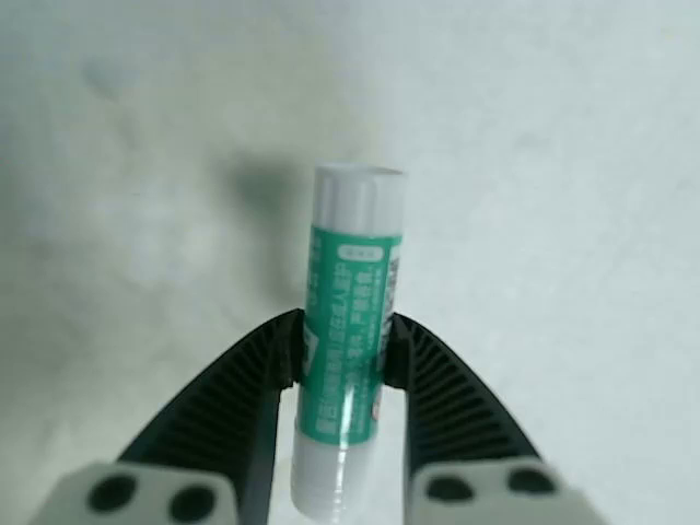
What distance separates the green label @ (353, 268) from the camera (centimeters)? 11.8
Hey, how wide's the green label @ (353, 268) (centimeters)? 2.1
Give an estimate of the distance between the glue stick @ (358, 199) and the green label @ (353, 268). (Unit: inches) 0.7
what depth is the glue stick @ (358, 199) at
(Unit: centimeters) 11.4
